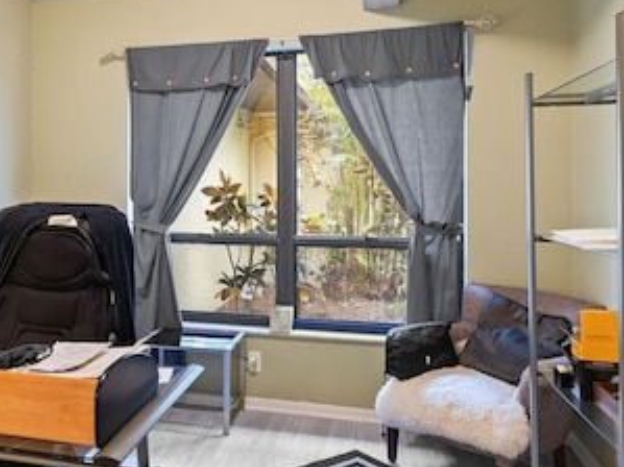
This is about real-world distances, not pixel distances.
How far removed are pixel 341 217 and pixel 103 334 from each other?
1964 millimetres

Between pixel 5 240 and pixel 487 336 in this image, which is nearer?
pixel 5 240

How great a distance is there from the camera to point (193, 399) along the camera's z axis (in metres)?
3.42

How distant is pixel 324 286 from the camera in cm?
368

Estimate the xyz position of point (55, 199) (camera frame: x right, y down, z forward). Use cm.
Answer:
(-173, -23, 357)

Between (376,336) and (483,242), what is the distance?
0.79 metres

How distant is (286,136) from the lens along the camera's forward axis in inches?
142

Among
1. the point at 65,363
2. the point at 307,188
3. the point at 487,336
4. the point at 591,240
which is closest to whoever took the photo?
the point at 65,363

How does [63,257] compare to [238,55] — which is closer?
[63,257]

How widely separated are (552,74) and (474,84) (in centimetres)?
37

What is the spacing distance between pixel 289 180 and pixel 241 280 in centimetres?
72

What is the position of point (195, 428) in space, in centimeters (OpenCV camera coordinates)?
(-66, 107, 316)

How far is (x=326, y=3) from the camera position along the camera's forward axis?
11.1 ft

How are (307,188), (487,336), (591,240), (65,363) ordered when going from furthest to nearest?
(307,188), (487,336), (591,240), (65,363)

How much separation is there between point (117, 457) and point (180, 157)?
8.15ft

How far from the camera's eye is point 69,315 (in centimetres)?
195

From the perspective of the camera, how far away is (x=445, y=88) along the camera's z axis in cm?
334

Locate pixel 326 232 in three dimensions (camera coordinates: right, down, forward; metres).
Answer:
(0.06, -0.01, 3.65)

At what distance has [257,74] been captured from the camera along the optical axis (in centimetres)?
358

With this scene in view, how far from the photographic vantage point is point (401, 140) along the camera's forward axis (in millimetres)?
3380

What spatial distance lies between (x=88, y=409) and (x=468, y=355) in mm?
2283

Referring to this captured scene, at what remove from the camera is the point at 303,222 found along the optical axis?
3.65 meters

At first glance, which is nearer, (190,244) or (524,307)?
(524,307)
